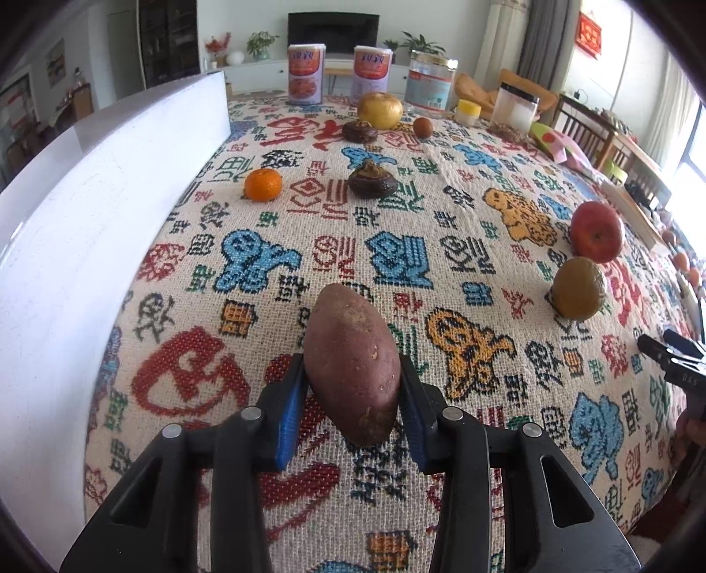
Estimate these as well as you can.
Could you estimate how far the point at x=349, y=248 is from the camera? (in centimeters) 19 cm
how far is the point at x=270, y=392 from the point at x=266, y=109 in real life
(in centimeters) 48 cm
I want to know how far the point at x=315, y=478 is from the camera. (in centimeters) 10 cm
is the point at x=266, y=109 further away than 94 cm from cam
Yes or no? no
Give me the range from the camera to the point at x=430, y=413. (in centimeters) 8 cm
how far away is the point at x=364, y=519 from the camera in this shot
(in centimeters) 9 cm
Which one is deeper in the image, the point at x=270, y=392 or the point at x=506, y=408? the point at x=506, y=408
How far are the point at x=430, y=413 and the point at x=315, y=478 from each other? (in centimeters) 7 cm
